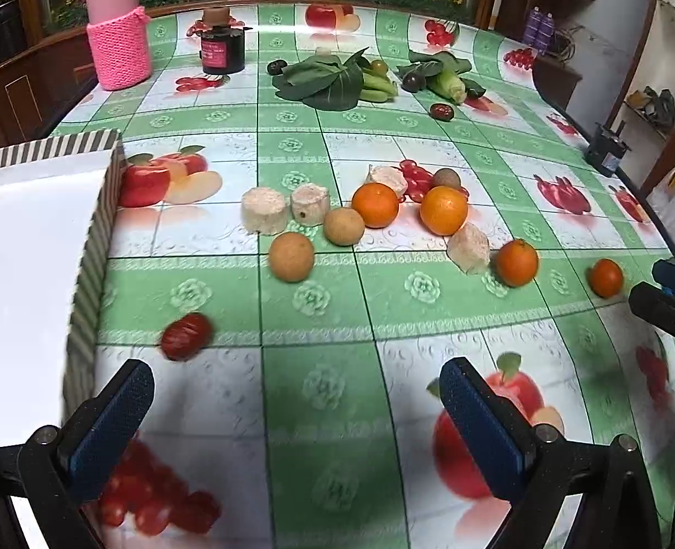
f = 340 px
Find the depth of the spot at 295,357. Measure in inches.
6.4 in

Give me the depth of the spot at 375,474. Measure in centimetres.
13.2 cm

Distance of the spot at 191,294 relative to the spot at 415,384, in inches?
5.0 in

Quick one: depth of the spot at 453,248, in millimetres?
214 mm

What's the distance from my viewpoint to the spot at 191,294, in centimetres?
17.3 cm

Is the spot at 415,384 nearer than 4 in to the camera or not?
no

